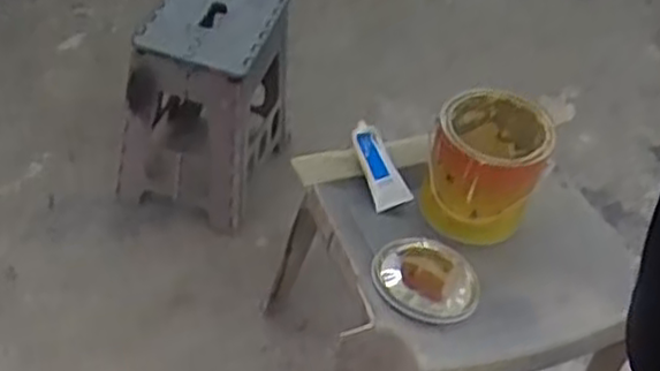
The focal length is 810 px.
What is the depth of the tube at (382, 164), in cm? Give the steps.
Edges: (360, 121), (396, 207)
Physical span ~ 14.0 cm
Span in the image = sqrt((396 - 360)**2 + (207 - 121)**2) = 93 px
Distance from the camera = focal length * physical span / span in the image = 810 * 14.0 / 93 = 121.9 cm
